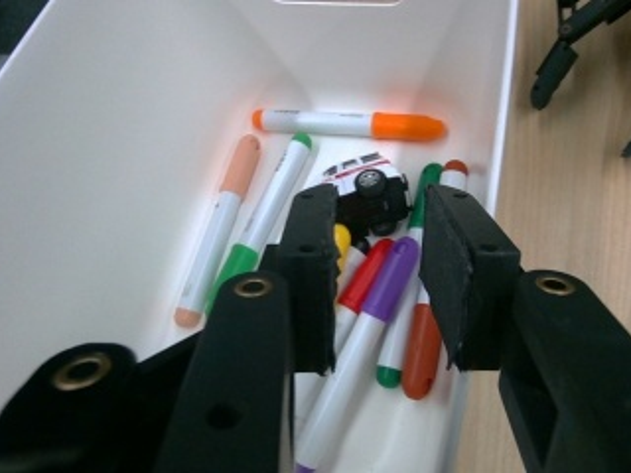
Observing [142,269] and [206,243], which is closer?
[142,269]

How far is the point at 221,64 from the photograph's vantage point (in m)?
0.28

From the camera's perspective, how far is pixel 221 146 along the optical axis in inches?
11.80

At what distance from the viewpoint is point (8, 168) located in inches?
7.20

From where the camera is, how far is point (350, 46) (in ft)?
0.83

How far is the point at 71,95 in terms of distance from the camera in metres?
0.20

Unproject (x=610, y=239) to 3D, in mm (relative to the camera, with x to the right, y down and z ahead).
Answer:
(171, 2, 233)

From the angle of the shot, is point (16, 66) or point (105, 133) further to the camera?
point (105, 133)

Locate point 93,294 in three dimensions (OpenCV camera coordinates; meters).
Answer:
(-0.112, 0.030, 0.228)

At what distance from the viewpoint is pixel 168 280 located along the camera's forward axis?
0.899 feet

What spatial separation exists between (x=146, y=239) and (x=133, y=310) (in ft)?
0.13

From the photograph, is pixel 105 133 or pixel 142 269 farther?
pixel 142 269

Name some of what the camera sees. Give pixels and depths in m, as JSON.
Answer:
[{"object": "white bin", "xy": [66, 186], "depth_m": 0.206}]

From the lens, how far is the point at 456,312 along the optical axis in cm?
8.5

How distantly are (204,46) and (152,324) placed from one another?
0.17 meters

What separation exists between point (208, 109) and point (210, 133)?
0.051ft

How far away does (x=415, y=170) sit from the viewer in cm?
27.1

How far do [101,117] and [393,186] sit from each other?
14.9 cm
